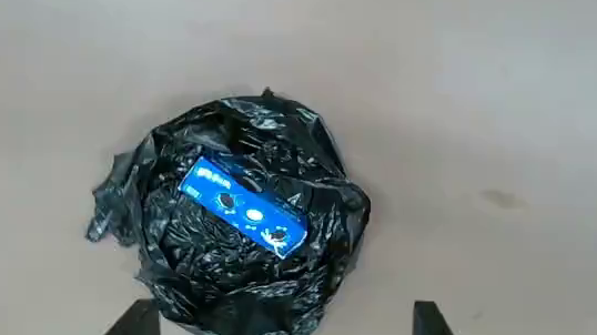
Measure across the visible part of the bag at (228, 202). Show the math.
Physical size ≈ 34.3 cm
Edge pixels: (155, 128), (328, 303)
Size in pixels = √((328 - 155)² + (303 - 128)²) = 246 px
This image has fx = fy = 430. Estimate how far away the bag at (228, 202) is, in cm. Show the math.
Depth = focal length · physical size / size in pixels = 430 · 34.3 / 246 = 60.0 cm
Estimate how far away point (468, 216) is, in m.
0.668
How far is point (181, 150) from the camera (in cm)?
59.7
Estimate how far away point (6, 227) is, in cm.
62.0
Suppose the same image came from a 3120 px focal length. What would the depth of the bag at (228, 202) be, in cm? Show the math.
Depth = focal length · physical size / size in pixels = 3120 · 34.3 / 246 = 435.0 cm
